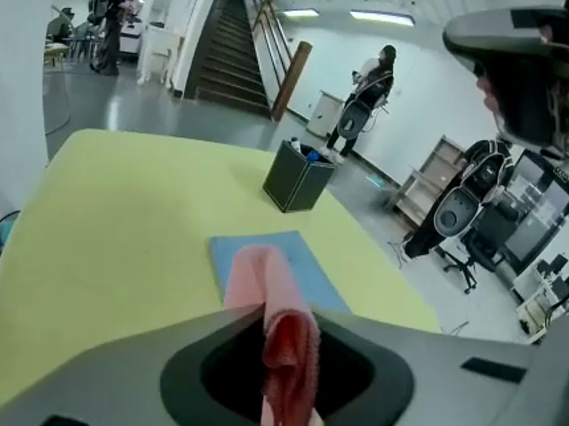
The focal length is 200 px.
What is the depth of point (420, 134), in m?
2.476
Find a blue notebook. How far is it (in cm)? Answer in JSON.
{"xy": [316, 289], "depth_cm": 25.6}
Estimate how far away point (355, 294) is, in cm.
28.7
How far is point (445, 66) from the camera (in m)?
2.051
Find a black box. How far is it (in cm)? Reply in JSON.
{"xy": [295, 180], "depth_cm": 36.0}
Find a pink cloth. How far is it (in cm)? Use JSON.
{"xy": [260, 277], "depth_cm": 11.2}
